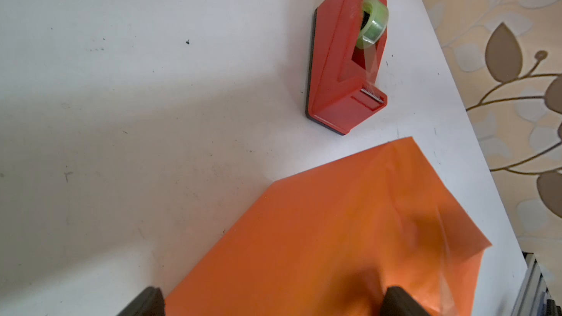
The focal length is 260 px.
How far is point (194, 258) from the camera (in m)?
0.19
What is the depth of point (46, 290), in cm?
14.1
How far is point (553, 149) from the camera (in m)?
0.51
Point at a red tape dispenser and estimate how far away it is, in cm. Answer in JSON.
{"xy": [346, 53], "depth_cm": 25.8}
